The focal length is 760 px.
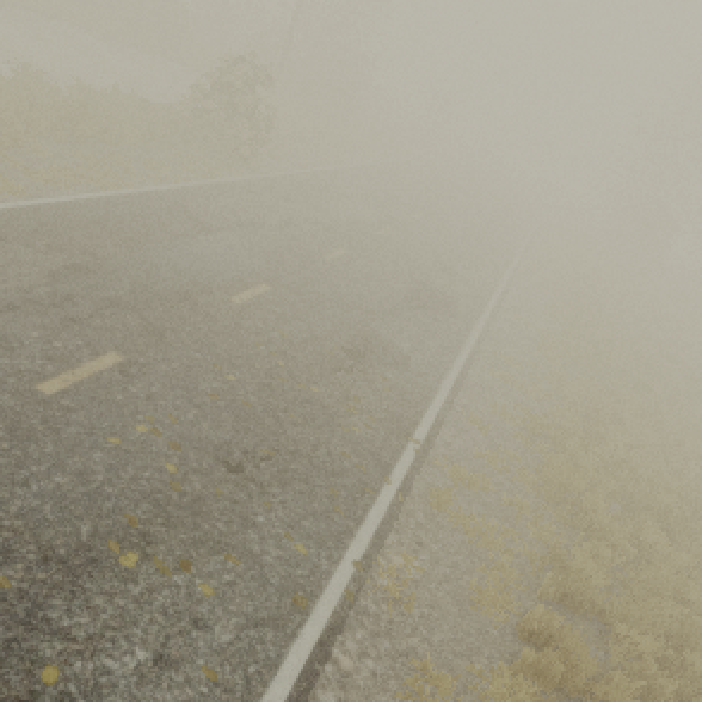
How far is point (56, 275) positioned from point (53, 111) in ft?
27.5

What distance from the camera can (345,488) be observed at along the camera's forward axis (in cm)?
905

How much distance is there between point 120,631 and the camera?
17.8 feet

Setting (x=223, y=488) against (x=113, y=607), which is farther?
(x=223, y=488)

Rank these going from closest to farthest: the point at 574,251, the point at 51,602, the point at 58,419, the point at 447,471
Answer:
the point at 51,602 < the point at 58,419 < the point at 447,471 < the point at 574,251

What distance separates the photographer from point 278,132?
99.2 feet

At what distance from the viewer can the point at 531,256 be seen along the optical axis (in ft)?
109

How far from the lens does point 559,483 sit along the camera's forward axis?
11940 millimetres

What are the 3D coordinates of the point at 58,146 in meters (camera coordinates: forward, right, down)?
(16.61, -6.14, -4.08)

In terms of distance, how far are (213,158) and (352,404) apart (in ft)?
41.7

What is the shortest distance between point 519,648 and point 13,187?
10.8m

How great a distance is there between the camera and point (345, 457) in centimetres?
973

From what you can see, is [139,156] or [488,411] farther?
[139,156]

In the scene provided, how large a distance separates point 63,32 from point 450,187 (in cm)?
1766

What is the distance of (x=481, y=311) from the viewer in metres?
20.2

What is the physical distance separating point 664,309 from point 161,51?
25.1 metres

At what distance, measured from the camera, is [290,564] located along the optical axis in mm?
7214

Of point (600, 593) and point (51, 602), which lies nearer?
point (51, 602)

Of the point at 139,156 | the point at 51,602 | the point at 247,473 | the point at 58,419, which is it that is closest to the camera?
the point at 51,602

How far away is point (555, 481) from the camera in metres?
11.6
